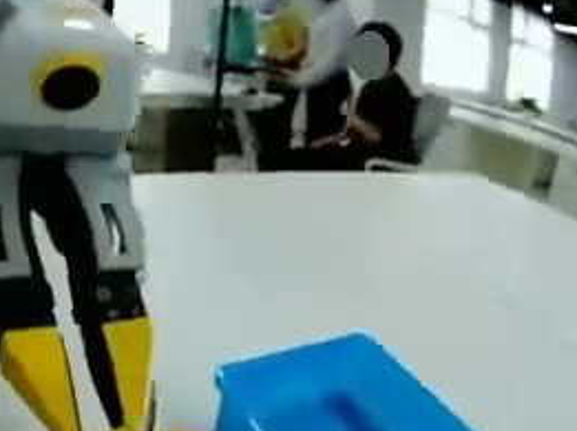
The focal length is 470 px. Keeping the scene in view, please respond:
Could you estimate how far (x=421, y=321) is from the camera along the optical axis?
0.468 m

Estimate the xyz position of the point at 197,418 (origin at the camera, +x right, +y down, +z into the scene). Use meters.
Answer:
(-0.054, 0.138, 0.293)

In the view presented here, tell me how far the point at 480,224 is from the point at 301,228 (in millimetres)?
378

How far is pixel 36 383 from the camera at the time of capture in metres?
0.134

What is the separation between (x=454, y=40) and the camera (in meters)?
5.074

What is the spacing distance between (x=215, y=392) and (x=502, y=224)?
2.354 feet

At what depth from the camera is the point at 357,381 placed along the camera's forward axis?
1.070 ft

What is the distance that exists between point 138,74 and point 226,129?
96.36 inches

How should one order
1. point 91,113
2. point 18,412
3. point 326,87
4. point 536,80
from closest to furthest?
point 91,113
point 18,412
point 326,87
point 536,80

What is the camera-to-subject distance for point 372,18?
3.934 meters

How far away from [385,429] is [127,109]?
10.33 inches

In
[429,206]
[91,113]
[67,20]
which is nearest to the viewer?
[67,20]

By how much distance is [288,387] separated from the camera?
305 mm

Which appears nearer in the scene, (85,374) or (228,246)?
(85,374)

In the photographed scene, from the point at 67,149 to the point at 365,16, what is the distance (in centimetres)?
423.1

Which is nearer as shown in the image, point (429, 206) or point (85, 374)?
point (85, 374)

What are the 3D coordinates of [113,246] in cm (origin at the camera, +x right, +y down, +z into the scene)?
(-7.1, 1.3, 18.2)

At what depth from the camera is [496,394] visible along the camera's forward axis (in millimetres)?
368

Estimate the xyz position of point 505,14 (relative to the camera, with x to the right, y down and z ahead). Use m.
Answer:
(3.040, -2.491, 5.316)

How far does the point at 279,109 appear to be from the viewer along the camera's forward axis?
2.458 meters

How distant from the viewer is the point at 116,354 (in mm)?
157

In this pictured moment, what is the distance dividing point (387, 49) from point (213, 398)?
2.080 metres

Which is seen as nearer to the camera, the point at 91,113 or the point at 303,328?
the point at 91,113
